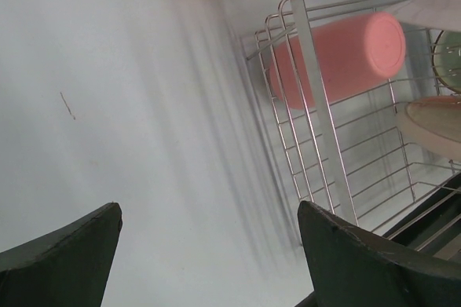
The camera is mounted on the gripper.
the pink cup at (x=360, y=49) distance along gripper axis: 0.14 m
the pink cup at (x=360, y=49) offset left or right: Right: 0.12 m
